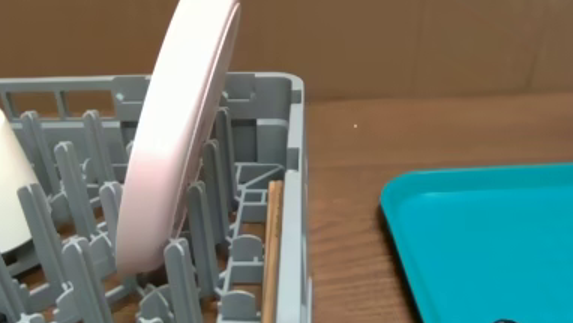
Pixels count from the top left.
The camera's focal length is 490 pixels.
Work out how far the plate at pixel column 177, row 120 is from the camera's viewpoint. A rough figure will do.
around 0.21 metres
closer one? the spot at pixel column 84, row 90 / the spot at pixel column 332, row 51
the spot at pixel column 84, row 90
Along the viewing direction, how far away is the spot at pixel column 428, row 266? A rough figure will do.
around 0.35 metres
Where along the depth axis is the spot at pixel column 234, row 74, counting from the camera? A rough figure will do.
around 0.42 metres
